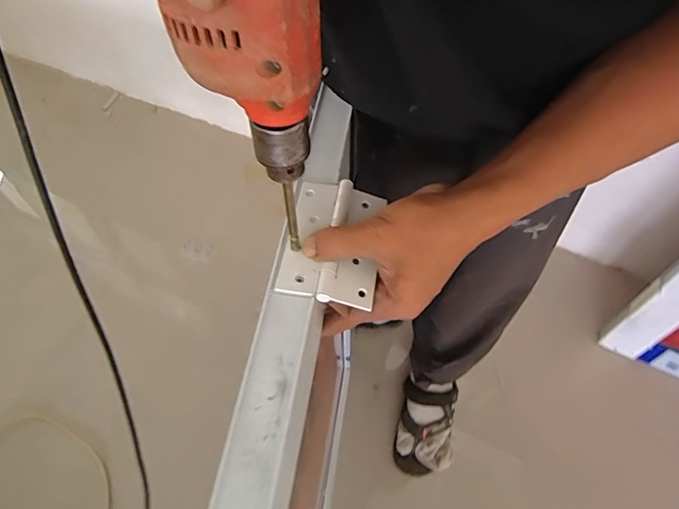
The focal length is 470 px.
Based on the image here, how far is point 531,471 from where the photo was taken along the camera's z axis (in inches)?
43.93

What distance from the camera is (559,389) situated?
118.4 cm

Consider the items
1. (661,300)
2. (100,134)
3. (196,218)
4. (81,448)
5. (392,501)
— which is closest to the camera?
(661,300)

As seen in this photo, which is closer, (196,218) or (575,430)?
(575,430)

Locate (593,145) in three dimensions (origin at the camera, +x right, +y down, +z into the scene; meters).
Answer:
(0.150, -0.065, 0.282)

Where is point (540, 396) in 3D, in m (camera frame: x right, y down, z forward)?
(0.499, 0.353, 1.190)

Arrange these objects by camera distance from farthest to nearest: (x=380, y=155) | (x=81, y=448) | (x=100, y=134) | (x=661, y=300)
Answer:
(x=100, y=134), (x=81, y=448), (x=661, y=300), (x=380, y=155)

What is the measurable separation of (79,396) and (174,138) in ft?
2.747

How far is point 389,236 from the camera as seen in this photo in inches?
12.39

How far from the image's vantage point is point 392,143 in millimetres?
433

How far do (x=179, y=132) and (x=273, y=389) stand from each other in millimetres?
1417

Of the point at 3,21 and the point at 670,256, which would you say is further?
the point at 3,21

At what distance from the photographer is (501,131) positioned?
1.095 feet

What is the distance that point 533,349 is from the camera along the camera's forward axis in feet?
4.124

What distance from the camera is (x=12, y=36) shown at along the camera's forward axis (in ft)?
4.803

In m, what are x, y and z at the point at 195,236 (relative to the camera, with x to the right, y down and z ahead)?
(-0.405, -0.051, 1.300)

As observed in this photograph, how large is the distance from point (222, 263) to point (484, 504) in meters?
0.872

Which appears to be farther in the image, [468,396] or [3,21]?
[3,21]

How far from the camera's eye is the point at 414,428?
100.3 cm

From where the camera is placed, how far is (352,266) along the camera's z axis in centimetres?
35.3

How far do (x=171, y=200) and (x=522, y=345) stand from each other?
1.078 metres

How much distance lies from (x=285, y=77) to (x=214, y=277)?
1.073 m

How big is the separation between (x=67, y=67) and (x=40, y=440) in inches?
48.54
